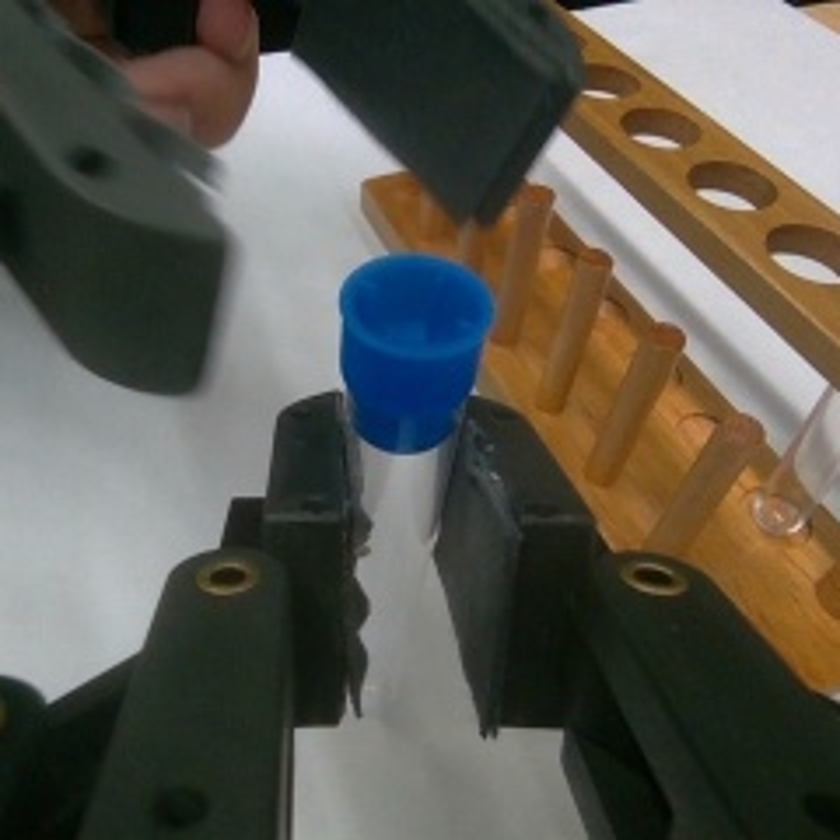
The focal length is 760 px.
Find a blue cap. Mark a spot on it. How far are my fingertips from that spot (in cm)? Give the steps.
Where the fingertips would meet: at (381, 463), depth ≈ 11.2 cm
Blue cap: at (418, 302), depth ≈ 6.9 cm
Forward = object depth - fingertip depth = 6.9 - 11.2 = -4.3 cm
Right of the fingertips ≈ 0.0 cm
Down from the fingertips ≈ -1.7 cm
Total distance = √(forward² + right² + down²) = √((-4.3)² + 0.0² + (-1.7)²) = 4.6 cm
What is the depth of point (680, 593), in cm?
6.8
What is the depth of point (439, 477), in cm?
8.2
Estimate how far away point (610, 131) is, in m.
0.218
